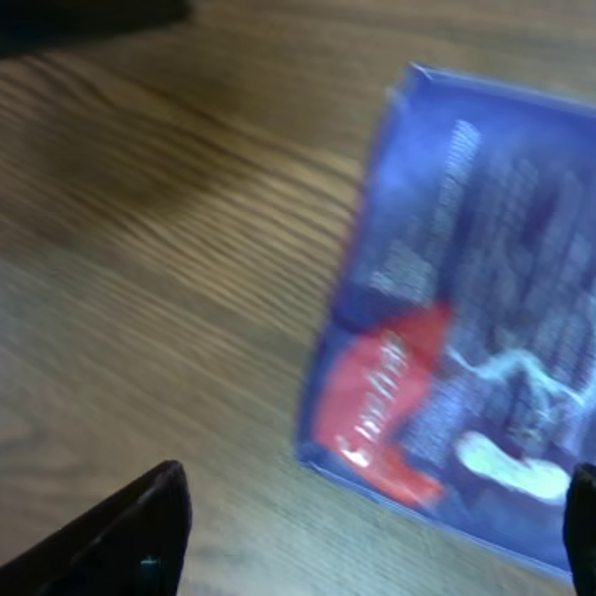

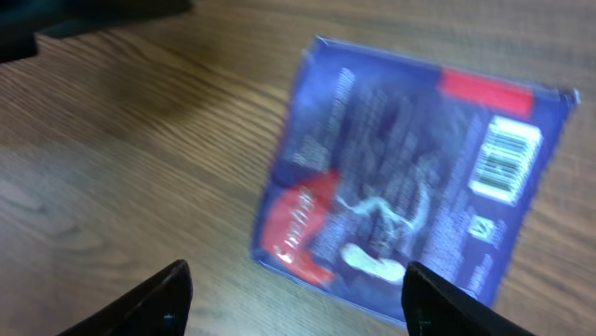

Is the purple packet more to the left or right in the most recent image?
right

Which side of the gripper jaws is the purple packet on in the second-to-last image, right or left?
right

